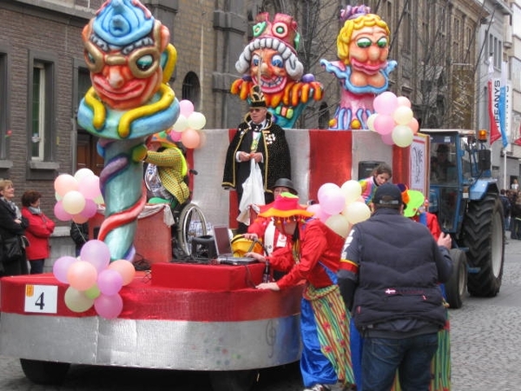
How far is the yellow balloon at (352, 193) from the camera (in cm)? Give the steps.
Edges: (349, 180), (353, 202)
True span ≈ 18.4 cm
Apparent span = √((353 − 349)² + (202 − 180)²) = 22 px
Focal length ≈ 1070 px
Depth = focal length × true span ÷ apparent span = 1070 × 18.4 ÷ 22 = 894.9 cm
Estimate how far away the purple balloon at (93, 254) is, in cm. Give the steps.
Edges: (84, 244), (109, 264)
True span ≈ 24.0 cm
Apparent span = √((109 − 84)² + (264 − 244)²) = 32 px
Depth = focal length × true span ÷ apparent span = 1070 × 24.0 ÷ 32 = 802.5 cm
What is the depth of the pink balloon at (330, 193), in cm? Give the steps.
Edges: (317, 196), (340, 188)
True span ≈ 19.6 cm
Apparent span = √((340 − 317)² + (196 − 188)²) = 24 px
Depth = focal length × true span ÷ apparent span = 1070 × 19.6 ÷ 24 = 873.8 cm
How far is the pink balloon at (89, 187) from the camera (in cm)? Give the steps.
Edges: (94, 175), (94, 199)
True span ≈ 22.6 cm
Apparent span = 199 − 175 = 24 px
Depth = focal length × true span ÷ apparent span = 1070 × 22.6 ÷ 24 = 1007.6 cm
